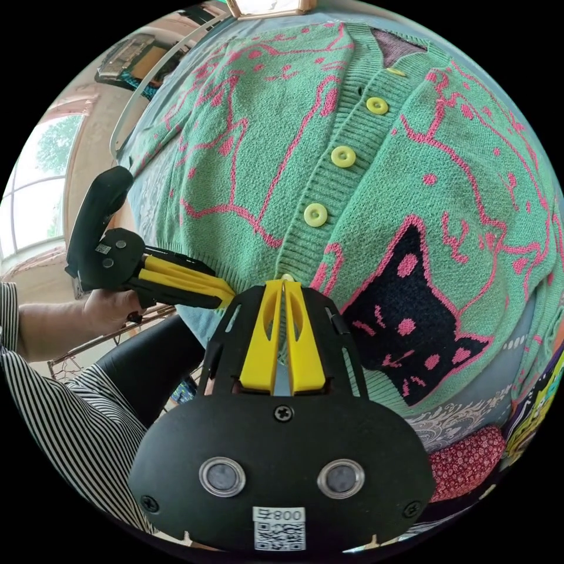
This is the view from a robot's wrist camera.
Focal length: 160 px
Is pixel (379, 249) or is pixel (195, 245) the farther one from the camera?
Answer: Pixel (195, 245).
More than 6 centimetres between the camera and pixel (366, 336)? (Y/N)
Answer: Y.
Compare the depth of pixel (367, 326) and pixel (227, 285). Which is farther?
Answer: Pixel (227, 285).
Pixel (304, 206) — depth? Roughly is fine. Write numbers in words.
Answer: Sixteen centimetres.
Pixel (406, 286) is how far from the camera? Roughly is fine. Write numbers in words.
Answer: Thirteen centimetres.
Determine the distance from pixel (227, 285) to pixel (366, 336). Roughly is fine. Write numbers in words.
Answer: Seventeen centimetres.
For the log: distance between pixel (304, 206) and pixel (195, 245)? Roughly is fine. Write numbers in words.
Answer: Sixteen centimetres.
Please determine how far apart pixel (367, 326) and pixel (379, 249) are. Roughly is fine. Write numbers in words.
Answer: Eight centimetres.
